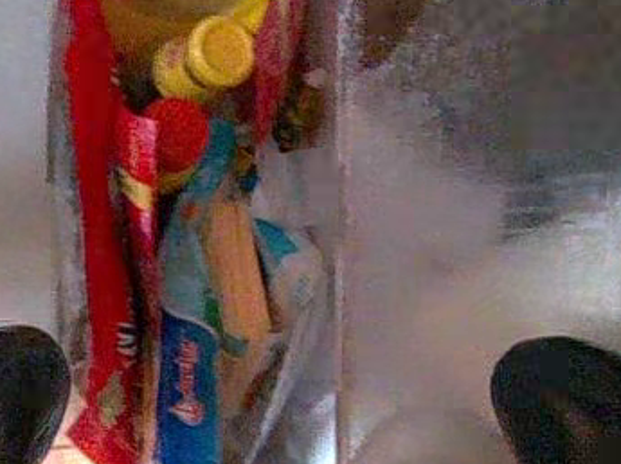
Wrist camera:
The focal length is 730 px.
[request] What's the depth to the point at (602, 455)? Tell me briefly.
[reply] It's 3.2 inches away.
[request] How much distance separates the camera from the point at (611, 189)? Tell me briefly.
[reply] I'd say 4.3 inches.
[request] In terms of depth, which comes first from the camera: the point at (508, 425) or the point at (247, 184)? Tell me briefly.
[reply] Closer: the point at (508, 425)
